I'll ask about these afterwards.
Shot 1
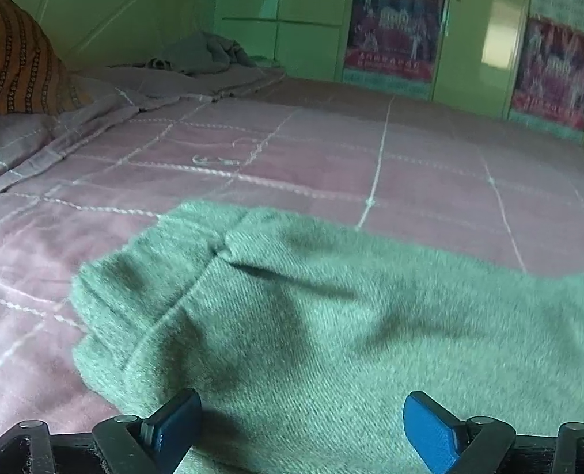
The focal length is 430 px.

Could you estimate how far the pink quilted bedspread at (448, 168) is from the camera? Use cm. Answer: approximately 53.6 cm
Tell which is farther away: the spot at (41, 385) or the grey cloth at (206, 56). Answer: the grey cloth at (206, 56)
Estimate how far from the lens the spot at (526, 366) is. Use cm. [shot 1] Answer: approximately 18.5 cm
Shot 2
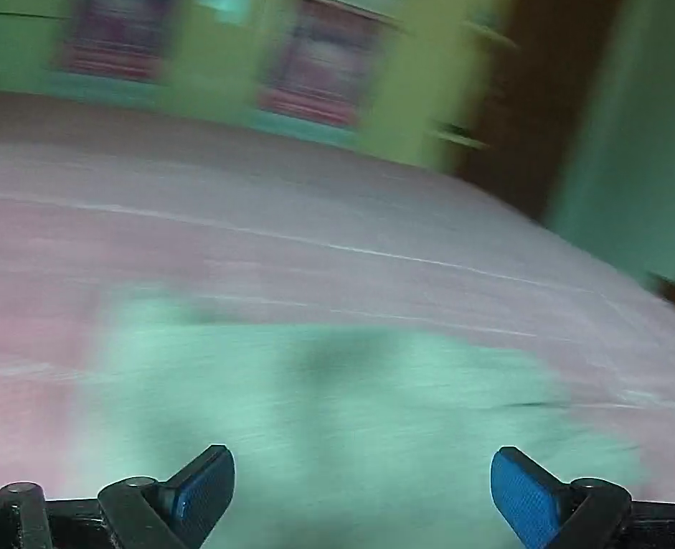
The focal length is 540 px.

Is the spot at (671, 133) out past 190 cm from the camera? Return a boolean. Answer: true
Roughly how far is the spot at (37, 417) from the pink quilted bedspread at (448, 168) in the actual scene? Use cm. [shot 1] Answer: approximately 52.3 cm
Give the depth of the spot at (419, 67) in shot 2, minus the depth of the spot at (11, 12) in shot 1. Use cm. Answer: 156.4 cm
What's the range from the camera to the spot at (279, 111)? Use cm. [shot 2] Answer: approximately 200.9 cm
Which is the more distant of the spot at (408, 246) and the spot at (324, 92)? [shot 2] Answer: the spot at (324, 92)
